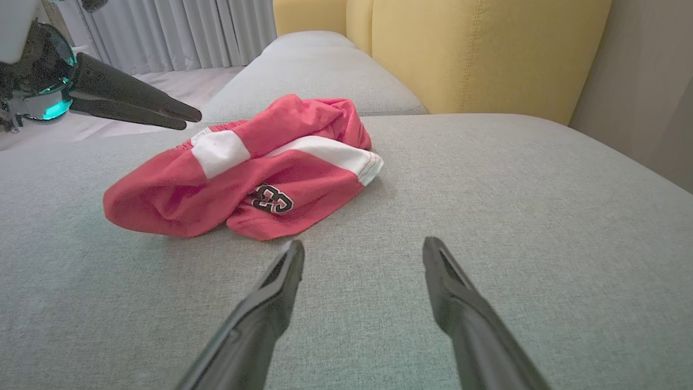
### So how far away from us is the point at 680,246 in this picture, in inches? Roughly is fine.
9 inches

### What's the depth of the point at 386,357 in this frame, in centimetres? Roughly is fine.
16 centimetres

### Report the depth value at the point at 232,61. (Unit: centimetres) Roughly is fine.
358 centimetres

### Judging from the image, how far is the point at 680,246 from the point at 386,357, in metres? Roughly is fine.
0.27 metres

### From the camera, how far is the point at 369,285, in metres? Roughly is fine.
0.20 metres

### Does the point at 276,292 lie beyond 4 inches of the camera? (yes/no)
no

